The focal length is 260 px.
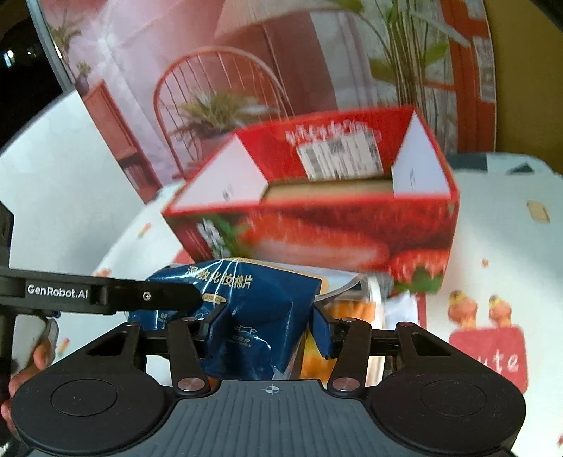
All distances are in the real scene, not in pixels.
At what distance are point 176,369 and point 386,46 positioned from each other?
587 mm

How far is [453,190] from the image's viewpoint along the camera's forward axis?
162 mm

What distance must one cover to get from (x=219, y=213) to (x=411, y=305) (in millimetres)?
202

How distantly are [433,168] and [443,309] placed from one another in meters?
0.141

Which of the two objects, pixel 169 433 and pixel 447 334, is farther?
pixel 447 334

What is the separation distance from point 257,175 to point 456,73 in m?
0.471

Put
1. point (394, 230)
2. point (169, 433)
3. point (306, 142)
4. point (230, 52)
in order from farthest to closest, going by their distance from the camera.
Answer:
1. point (230, 52)
2. point (306, 142)
3. point (394, 230)
4. point (169, 433)

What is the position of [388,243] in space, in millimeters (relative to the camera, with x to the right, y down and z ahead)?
(101, -2, 209)

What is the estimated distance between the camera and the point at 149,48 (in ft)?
1.632

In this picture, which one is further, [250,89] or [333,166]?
[250,89]

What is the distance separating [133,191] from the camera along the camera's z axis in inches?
43.69

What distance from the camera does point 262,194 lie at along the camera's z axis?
0.456 metres

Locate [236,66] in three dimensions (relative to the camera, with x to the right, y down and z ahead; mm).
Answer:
(-78, -413, 505)

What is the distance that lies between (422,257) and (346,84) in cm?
44.3

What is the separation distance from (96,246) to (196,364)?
51.91 inches

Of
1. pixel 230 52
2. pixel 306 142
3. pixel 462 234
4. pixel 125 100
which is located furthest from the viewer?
pixel 125 100

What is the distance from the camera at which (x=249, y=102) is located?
1.871 feet

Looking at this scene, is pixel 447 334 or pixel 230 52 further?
pixel 230 52

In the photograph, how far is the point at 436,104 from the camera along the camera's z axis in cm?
41.3

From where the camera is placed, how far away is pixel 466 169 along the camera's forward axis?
1.151ft

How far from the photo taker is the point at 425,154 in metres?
0.239

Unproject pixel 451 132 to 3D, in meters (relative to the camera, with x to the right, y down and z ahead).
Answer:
(0.398, -0.247, 0.438)

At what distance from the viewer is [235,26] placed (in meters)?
0.427
